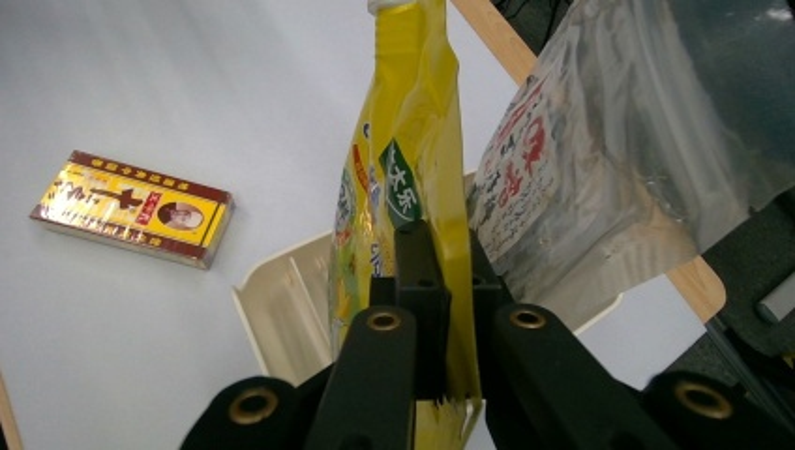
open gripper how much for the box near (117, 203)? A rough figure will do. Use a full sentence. For the box near (117, 203), the width is 6 cm.
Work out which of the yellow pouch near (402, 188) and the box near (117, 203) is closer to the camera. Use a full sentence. Of the yellow pouch near (402, 188) and the box near (117, 203), the one in front from the camera's view is the yellow pouch.
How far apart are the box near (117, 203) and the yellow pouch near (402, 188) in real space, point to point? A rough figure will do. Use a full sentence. The estimated distance from the yellow pouch near (402, 188) to the box near (117, 203) is 28 cm.
